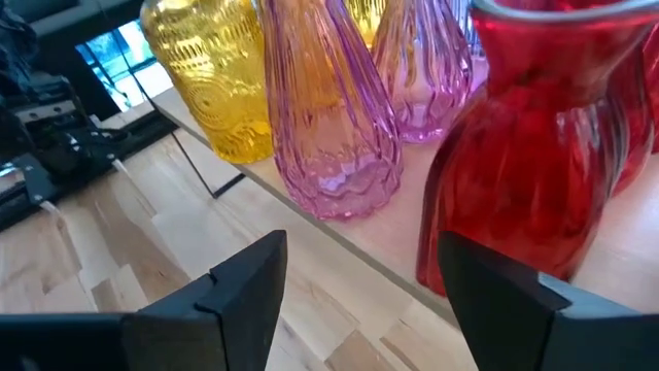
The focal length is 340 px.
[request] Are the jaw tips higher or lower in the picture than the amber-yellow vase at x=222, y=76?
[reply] The jaw tips are lower in the picture.
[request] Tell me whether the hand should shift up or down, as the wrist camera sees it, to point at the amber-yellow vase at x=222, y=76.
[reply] Shift up.
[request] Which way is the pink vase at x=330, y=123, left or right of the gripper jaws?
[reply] left
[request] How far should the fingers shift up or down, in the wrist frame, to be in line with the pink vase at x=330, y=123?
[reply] Looks like 1.2 inches up.
